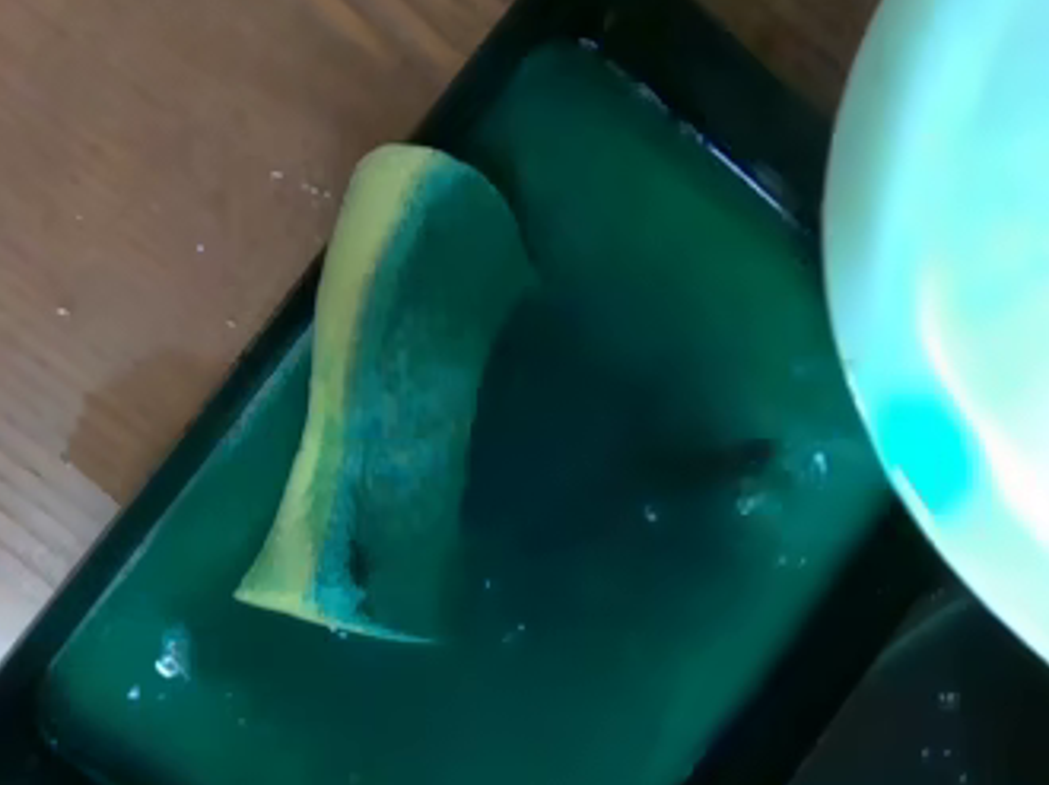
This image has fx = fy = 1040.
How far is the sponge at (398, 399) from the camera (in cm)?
24.1
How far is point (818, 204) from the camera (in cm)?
30.9
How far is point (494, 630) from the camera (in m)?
0.309
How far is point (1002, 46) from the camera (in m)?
0.172
